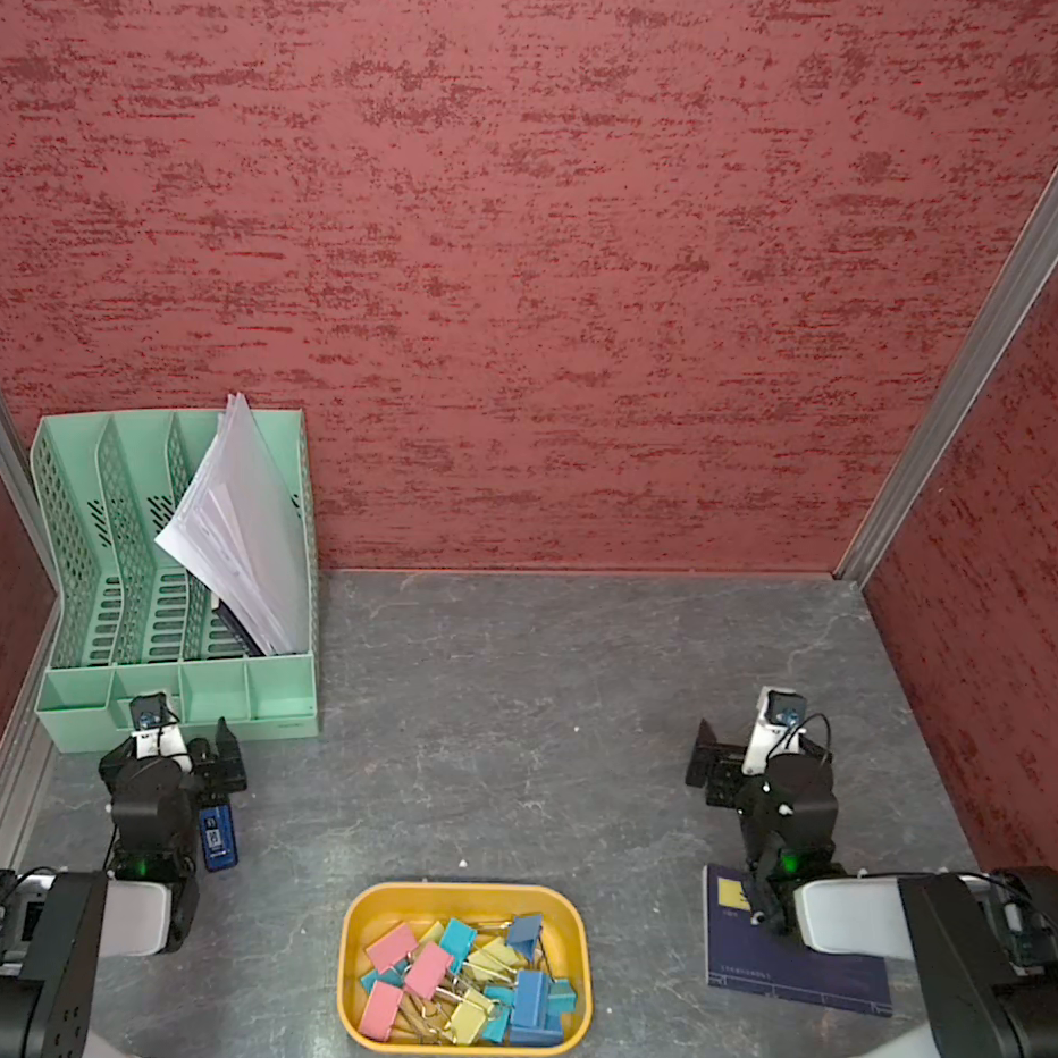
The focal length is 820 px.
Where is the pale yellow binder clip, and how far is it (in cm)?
(492, 962), 84.7 cm
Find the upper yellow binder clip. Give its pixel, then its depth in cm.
(467, 1019), 80.4 cm
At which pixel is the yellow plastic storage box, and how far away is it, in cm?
(567, 908), 84.7 cm
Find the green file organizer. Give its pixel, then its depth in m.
(133, 624), 1.111 m
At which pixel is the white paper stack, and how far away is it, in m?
(240, 525), 0.956 m
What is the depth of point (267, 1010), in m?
0.84
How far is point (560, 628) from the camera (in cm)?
117.4
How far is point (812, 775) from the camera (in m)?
0.73
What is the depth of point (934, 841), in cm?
96.8
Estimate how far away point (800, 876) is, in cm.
75.0
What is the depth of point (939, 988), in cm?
49.8
